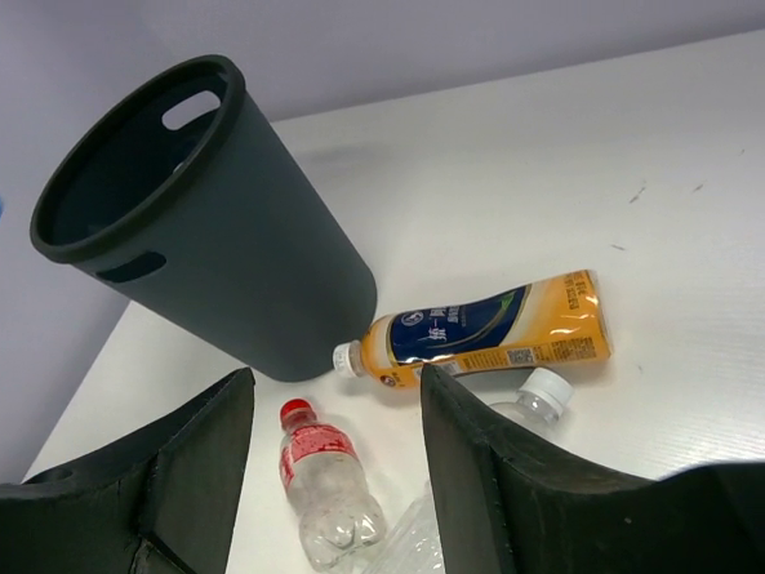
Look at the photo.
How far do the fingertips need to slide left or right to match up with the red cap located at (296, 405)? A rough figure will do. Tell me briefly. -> Best guess: 5 centimeters to the left.
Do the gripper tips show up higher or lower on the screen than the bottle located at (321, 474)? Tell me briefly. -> In the 2D image, the gripper tips appear higher than the bottle located at (321, 474).
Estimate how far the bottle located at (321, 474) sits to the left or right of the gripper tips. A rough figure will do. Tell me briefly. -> About 2 centimeters to the left, I think.
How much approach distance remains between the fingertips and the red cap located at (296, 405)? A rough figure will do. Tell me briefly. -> Roughly 15 centimeters ahead of the tips.
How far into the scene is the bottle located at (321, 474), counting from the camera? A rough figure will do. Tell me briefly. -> Roughly 37 centimeters.
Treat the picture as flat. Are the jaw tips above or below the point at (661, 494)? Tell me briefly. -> In the picture, the jaw tips are above the point at (661, 494).
